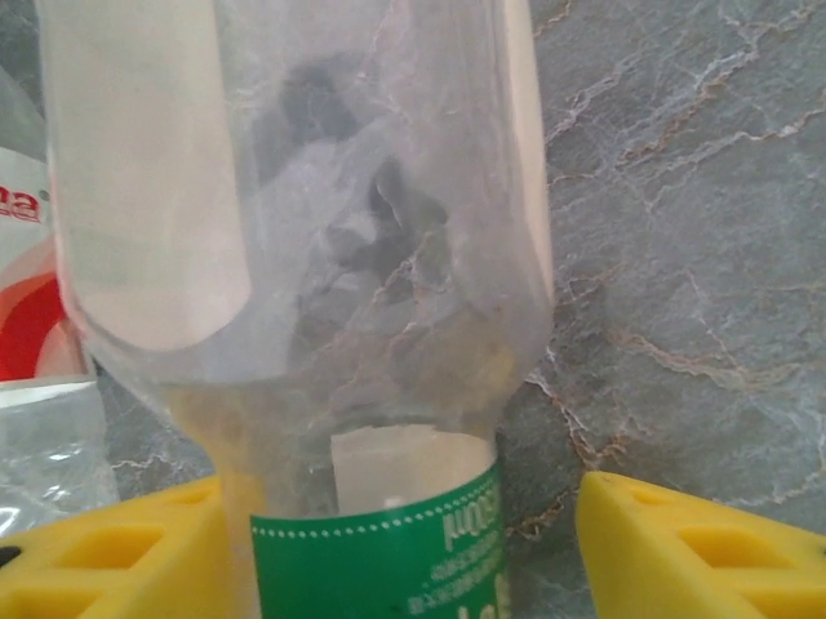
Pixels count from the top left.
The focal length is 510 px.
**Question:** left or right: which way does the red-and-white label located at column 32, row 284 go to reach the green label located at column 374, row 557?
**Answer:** right

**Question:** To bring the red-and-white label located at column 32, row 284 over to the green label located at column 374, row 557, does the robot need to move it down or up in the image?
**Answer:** down

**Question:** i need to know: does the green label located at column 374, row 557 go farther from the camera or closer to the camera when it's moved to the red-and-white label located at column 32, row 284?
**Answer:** farther

